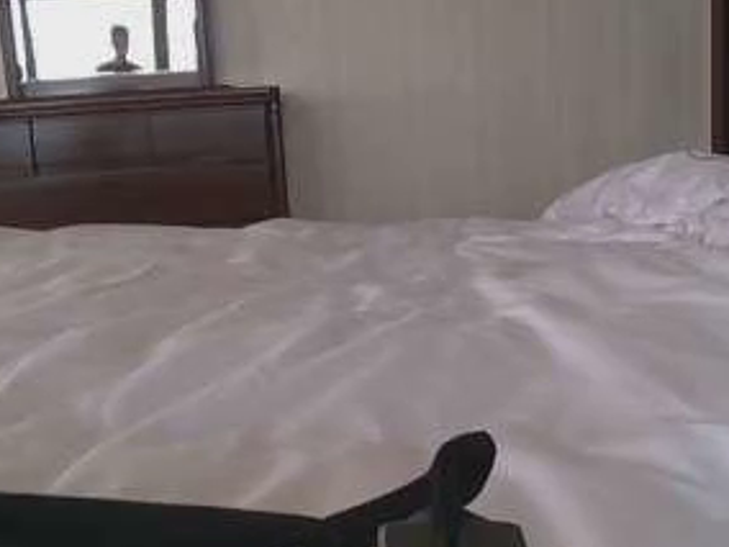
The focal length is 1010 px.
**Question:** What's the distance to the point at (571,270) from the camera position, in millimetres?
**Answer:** The distance from the camera to the point at (571,270) is 952 mm.

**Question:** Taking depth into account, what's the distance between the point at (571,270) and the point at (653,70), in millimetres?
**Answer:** The segment joining the point at (571,270) and the point at (653,70) has a length of 2929 mm.

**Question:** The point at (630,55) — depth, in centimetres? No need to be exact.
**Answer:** From the viewpoint of this photo, the point at (630,55) is 365 cm away.

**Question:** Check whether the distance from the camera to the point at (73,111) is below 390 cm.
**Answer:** Yes.

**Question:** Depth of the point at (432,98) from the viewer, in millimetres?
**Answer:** In camera coordinates, the point at (432,98) has a depth of 3645 mm.

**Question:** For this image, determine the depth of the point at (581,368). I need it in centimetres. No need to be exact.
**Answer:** The distance between the lens and the point at (581,368) is 63 cm.

